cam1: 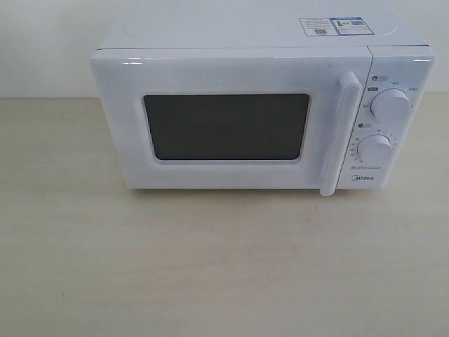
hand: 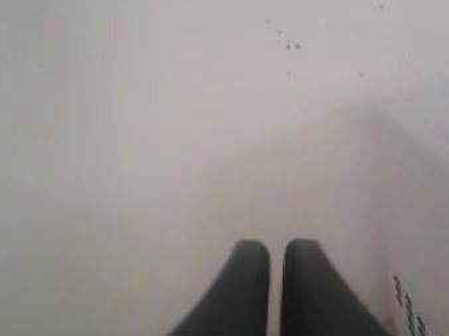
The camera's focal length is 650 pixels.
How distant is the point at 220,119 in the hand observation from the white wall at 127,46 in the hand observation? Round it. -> about 11 centimetres
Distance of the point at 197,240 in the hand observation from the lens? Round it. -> about 66 centimetres
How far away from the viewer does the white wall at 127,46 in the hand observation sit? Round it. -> about 61 centimetres
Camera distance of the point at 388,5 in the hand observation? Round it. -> about 59 centimetres
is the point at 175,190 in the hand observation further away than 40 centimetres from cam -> yes
